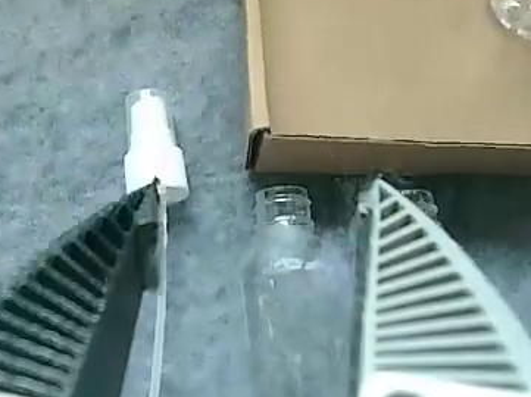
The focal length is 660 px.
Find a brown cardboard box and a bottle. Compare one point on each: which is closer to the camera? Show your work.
Brown cardboard box: at (381, 66), depth ≈ 26.2 cm
Bottle: at (290, 302), depth ≈ 22.9 cm
Comparison: 22.9 < 26.2
Answer: bottle
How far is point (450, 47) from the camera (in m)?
0.264
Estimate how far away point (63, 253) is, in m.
0.110
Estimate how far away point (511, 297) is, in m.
0.226
